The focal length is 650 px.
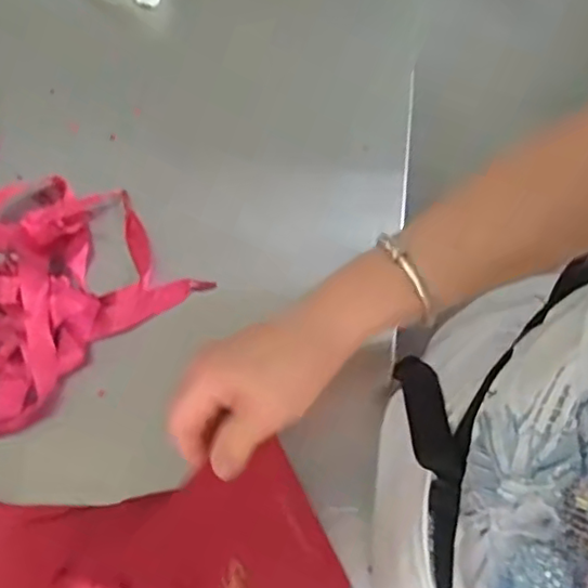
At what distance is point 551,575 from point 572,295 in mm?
174

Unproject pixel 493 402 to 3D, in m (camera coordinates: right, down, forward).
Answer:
(0.106, 0.062, 0.364)

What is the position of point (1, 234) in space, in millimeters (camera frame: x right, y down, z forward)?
(-237, -45, 512)

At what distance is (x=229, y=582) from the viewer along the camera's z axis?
0.362 m

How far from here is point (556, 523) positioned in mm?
295

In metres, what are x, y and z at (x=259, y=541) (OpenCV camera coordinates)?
(-0.023, 0.155, 0.392)

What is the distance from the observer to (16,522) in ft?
1.326

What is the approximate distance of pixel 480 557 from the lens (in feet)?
1.033

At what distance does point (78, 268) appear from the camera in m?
0.501

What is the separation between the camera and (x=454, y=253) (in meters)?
0.352

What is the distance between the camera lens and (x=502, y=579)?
301 mm

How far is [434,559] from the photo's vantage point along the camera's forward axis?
366mm

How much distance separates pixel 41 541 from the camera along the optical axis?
0.400m
